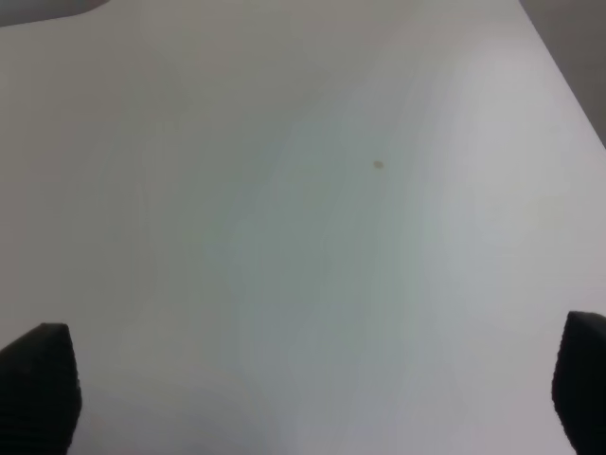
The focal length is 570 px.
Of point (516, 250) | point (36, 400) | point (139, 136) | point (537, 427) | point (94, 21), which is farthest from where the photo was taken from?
point (94, 21)

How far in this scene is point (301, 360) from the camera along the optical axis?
32.6 centimetres

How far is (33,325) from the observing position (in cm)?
35.2

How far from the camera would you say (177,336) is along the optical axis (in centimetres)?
34.2

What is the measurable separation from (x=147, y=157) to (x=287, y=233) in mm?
132

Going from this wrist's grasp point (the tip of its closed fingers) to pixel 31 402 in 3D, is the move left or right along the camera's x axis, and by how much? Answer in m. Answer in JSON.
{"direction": "left", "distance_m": 0.051}

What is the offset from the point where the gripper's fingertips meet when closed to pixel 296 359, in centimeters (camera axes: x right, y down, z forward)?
(-0.7, 4.3, 20.7)

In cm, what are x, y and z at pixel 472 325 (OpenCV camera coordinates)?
(10.0, 5.5, 33.2)

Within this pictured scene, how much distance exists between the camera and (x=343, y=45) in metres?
0.508

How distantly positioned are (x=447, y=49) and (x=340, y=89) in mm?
104

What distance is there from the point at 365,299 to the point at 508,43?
285 millimetres

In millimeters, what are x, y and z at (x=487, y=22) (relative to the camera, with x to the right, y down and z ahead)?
(166, -186, 513)

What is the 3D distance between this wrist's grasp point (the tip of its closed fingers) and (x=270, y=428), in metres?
0.199

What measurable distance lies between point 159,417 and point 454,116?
30.2 cm

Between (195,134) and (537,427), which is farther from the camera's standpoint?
(195,134)

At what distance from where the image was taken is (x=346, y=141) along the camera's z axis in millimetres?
434

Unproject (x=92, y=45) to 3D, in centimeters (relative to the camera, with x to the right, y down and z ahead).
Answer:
(-19.2, -17.1, 52.9)

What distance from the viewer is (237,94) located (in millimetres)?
475

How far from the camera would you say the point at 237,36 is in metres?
0.524

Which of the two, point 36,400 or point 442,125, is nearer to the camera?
point 36,400

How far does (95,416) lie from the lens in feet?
1.034

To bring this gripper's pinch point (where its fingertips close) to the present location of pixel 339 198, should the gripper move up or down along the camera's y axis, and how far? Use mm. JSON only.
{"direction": "up", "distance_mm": 54}

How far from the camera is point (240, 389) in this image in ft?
1.044

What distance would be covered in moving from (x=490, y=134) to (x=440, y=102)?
0.049 meters

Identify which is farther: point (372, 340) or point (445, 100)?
point (445, 100)

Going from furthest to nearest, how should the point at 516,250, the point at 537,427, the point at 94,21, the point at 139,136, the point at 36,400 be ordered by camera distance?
the point at 94,21 > the point at 139,136 > the point at 516,250 > the point at 537,427 > the point at 36,400

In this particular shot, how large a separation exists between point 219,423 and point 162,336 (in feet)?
0.215
